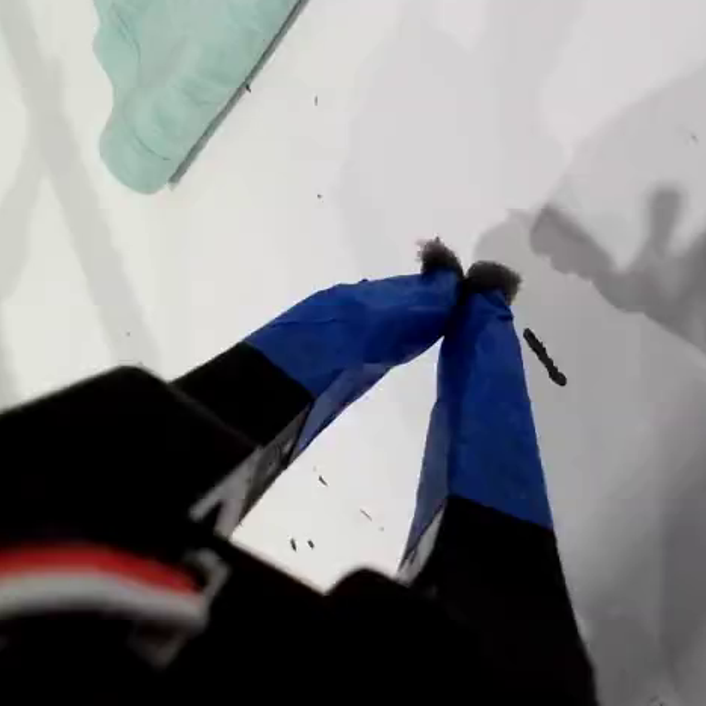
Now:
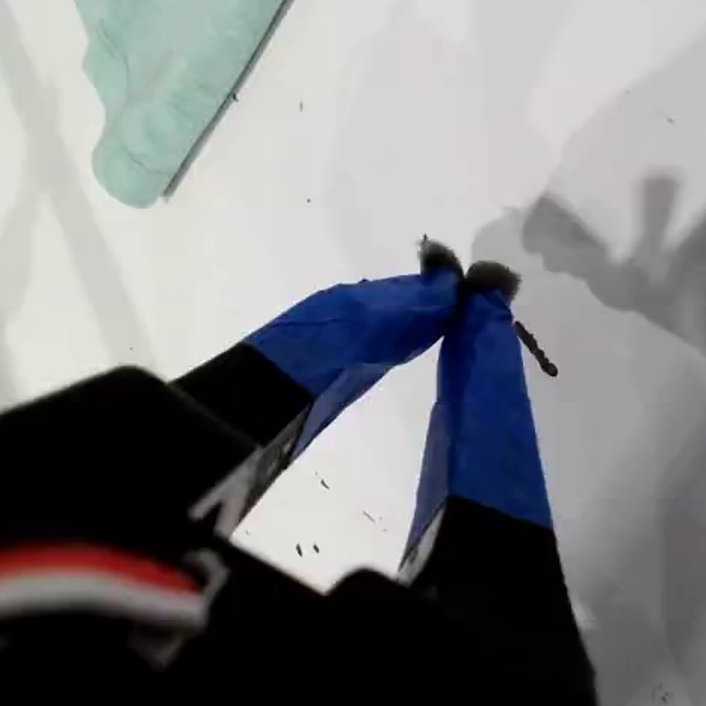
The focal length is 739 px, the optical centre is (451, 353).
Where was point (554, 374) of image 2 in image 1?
[563, 383]
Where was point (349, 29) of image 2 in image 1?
[367, 25]
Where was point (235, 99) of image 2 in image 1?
[247, 89]
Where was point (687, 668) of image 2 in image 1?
[681, 681]
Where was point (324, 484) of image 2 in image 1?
[322, 481]
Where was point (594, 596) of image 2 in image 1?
[593, 608]
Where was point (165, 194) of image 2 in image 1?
[172, 181]
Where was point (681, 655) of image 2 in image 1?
[676, 667]
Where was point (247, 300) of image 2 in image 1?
[250, 292]
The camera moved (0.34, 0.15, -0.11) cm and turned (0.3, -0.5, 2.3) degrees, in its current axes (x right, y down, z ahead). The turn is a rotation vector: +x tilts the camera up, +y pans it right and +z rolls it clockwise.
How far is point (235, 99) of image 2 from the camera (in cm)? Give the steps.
In image 1: (247, 89)
Lens distortion: small
Corrected for the turn = (247, 89) rotated by (-0.3, 0.5, -2.3) degrees = (244, 102)
Disparity in x = 244 - 235 = 9 px, too small to triangulate
Depth ≈ 26.0 cm
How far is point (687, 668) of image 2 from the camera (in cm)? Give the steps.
In image 1: (681, 681)
Lens distortion: small
Corrected for the turn = (681, 681) rotated by (-0.3, 0.5, -2.3) degrees = (702, 677)
Disparity in x = 702 - 687 = 15 px
Pixels from centre = 702 - 451 = 251 px
Depth = (focal length * move right - pixels from centre * move ahead) / disparity = (739 * 0.34 - 251 * (-0.11)) / 15 = (251.26 - (-27.61)) / 15 = 278.87 / 15 = 18.6 cm
